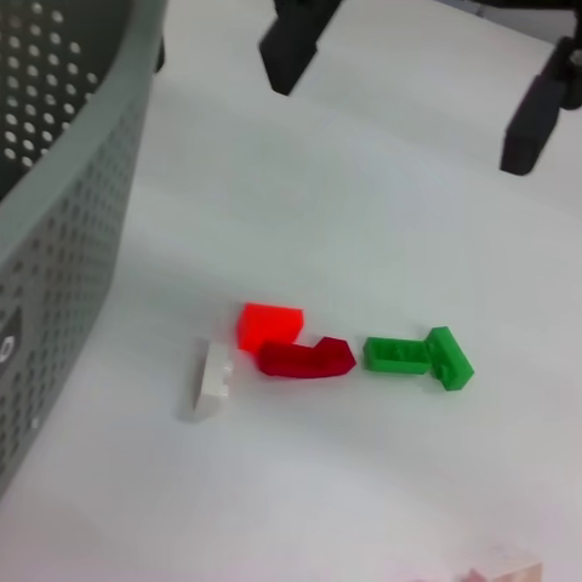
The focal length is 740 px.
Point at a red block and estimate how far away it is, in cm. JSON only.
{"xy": [262, 324], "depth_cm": 36.4}
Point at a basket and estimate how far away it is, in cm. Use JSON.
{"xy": [17, 97], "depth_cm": 35.2}
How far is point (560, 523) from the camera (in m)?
0.34
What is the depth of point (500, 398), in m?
0.38
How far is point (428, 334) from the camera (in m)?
0.39
